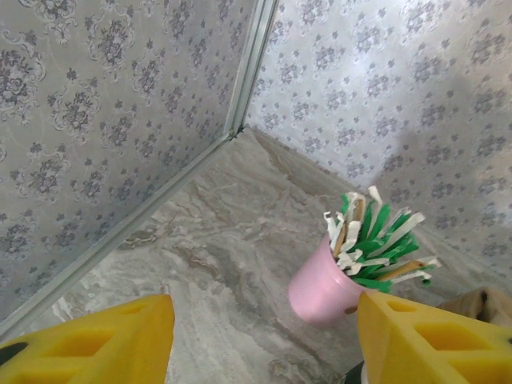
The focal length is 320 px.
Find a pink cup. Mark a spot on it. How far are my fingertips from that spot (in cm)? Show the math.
Where the fingertips would meet: at (264, 310), depth ≈ 9.3 cm
Pink cup: at (322, 294), depth ≈ 43.9 cm
Forward = object depth - fingertip depth = 43.9 - 9.3 = 34.6 cm
Right of the fingertips ≈ 8.7 cm
Down from the fingertips ≈ 10.7 cm
Distance = sqrt(forward^2 + right^2 + down^2) = sqrt(34.6^2 + 8.7^2 + 10.7^2) = 37.2 cm
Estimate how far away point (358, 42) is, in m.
0.570
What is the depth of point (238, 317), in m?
0.481
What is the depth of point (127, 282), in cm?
47.1
